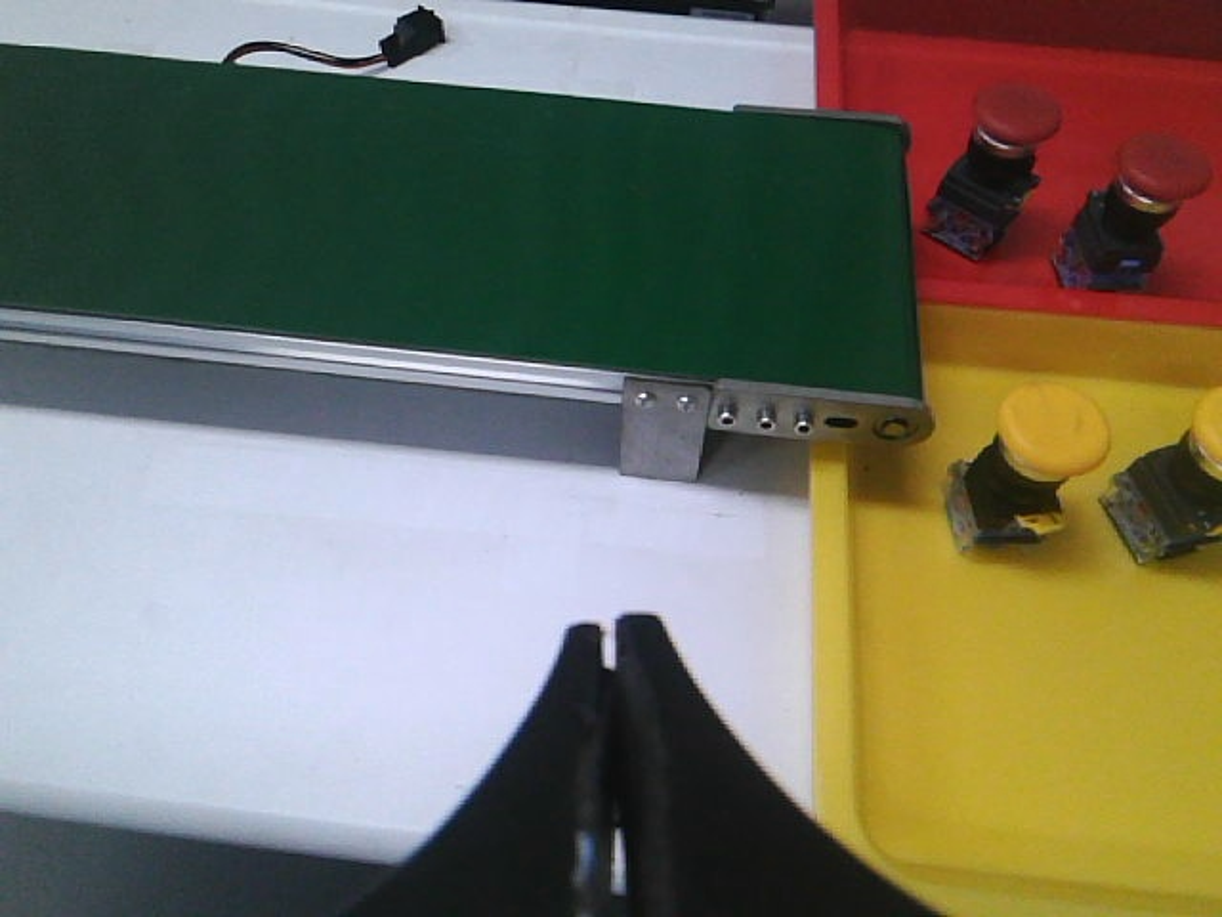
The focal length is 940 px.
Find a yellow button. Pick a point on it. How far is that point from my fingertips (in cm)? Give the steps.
Where the fingertips would meet: pixel (629, 694), depth: about 11.7 cm
Yellow button: pixel (1054, 430), depth: about 32.4 cm
Forward = object depth - fingertip depth = 32.4 - 11.7 = 20.7 cm
Right of the fingertips: about 15.1 cm
Down from the fingertips: about -3.4 cm
Total distance = sqrt(forward^2 + right^2 + down^2) = sqrt(20.7^2 + 15.1^2 + (-3.4)^2) = 25.8 cm
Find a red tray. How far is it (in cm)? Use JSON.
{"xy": [1131, 67], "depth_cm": 55.0}
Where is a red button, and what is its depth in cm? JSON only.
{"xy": [1165, 167], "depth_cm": 39.2}
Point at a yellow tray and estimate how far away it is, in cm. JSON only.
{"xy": [1020, 698], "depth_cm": 35.2}
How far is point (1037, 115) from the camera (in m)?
0.410
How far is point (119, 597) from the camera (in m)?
0.372
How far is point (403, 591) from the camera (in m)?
0.374
